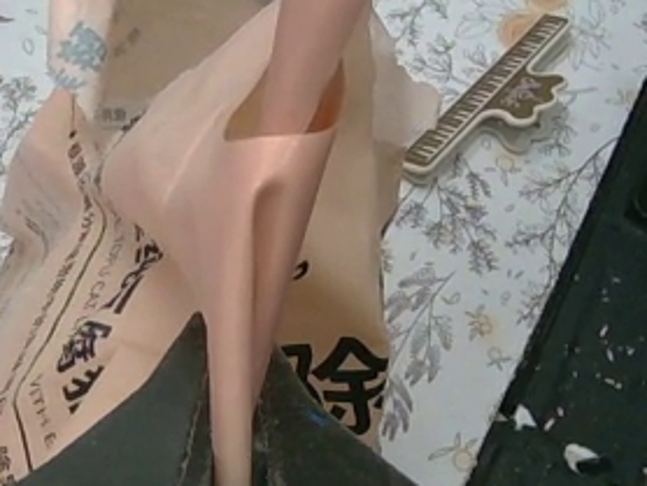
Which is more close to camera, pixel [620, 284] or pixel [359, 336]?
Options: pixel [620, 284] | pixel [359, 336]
pixel [359, 336]
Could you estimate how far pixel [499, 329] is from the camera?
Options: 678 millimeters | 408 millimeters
408 millimeters
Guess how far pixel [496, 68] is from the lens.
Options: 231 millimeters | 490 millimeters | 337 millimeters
490 millimeters
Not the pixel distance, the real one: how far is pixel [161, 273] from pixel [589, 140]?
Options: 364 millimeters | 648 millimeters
364 millimeters
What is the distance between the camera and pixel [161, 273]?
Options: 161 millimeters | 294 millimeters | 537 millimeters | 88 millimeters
161 millimeters
